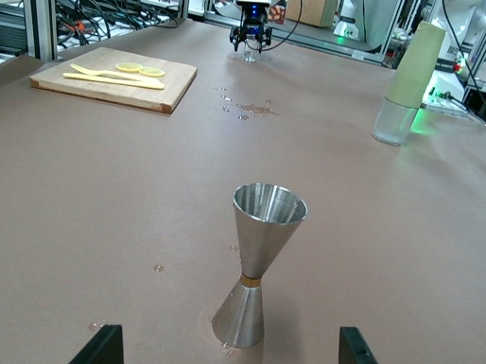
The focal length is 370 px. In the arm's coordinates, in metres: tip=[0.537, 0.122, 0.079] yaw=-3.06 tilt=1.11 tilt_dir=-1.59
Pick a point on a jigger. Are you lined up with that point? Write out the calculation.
Jigger: pixel (257, 268)
Going straight down, the gripper lands: below the picture
Error right in the picture ~ 0.017 m
Error up in the picture ~ 0.075 m
Picture right, in the arm's axes = (cos(yaw), sin(yaw)) = (cos(-3.06), sin(-3.06)) = (-0.997, -0.082)
Picture up, in the arm's axes = (-sin(yaw), cos(yaw)) = (0.082, -0.997)
Move = error right * picture right + error up * picture up = 0.017 * (-0.997, -0.082) + 0.075 * (0.082, -0.997) = (-0.011, -0.076) m
Target = tip + move = (0.537, 0.122) + (-0.011, -0.076) = (0.526, 0.046) m
Distance to move = sqrt((-0.011)**2 + (-0.076)**2) = 0.077 m
Lined up (within 0.02 m)? 0.077 >= 0.02, so no
